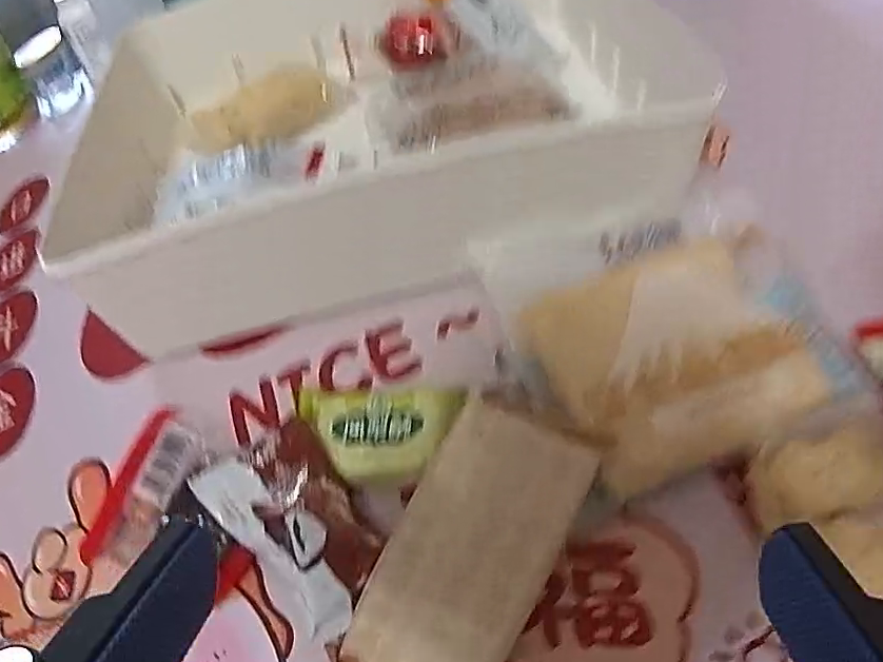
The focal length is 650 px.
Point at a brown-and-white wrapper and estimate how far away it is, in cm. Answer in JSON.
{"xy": [295, 526], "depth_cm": 22.7}
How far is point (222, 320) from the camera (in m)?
0.294
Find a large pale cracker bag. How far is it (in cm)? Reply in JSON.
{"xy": [684, 356], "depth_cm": 24.6}
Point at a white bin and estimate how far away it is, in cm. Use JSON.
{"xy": [317, 263], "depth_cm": 27.5}
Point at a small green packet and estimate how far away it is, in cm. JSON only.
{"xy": [379, 432], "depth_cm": 25.5}
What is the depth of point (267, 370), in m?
0.298
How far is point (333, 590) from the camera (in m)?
0.224
